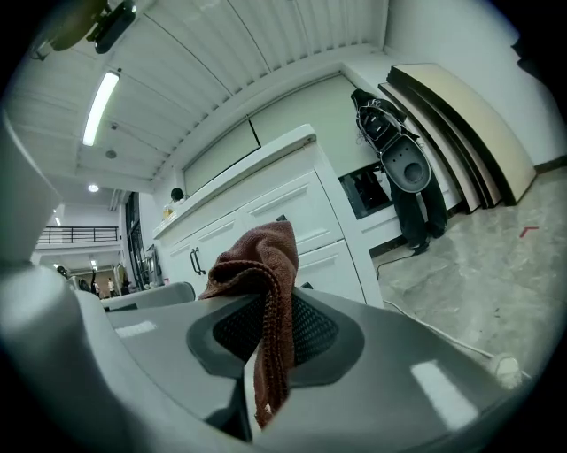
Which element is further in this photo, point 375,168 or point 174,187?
point 174,187

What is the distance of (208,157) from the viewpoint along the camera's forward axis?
7.196ft

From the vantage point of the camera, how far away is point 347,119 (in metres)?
1.377

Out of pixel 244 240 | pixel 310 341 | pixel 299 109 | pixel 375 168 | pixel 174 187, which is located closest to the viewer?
pixel 310 341

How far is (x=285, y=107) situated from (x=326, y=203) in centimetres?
211.9

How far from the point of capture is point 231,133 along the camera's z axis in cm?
200.6

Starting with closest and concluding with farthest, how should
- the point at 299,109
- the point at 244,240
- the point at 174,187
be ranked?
the point at 244,240
the point at 299,109
the point at 174,187

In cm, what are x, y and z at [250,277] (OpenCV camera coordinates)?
(-2.4, 4.0, 9.1)

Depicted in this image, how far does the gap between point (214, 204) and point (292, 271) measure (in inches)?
20.06

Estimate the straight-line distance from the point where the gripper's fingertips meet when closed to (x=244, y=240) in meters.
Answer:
0.045

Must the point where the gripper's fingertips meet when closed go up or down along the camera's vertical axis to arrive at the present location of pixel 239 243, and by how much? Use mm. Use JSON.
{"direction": "up", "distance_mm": 35}

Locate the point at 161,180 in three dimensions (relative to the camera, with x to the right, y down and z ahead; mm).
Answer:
(-2974, -1033, 2520)

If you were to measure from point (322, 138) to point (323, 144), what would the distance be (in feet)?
0.310

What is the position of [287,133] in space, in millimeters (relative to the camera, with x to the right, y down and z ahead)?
(14, -288, 385)

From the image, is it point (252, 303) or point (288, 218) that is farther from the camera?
point (288, 218)

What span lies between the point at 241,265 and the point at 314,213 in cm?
33.0

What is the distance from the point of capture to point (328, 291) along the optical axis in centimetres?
37.7

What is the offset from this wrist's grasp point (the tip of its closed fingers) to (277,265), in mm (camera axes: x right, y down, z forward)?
(3, -19, -7)

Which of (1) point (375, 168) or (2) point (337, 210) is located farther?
(1) point (375, 168)

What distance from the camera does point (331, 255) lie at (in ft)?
1.229

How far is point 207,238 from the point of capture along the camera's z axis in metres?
0.522

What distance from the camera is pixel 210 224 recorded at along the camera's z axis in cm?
51.9

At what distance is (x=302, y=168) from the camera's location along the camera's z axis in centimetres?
40.7

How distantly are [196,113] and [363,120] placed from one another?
2569 millimetres

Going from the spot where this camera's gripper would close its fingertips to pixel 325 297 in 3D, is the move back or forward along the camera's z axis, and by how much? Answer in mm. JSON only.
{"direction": "back", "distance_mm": 24}

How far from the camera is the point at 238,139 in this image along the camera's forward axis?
6.412 feet

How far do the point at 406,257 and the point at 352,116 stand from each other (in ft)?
5.748
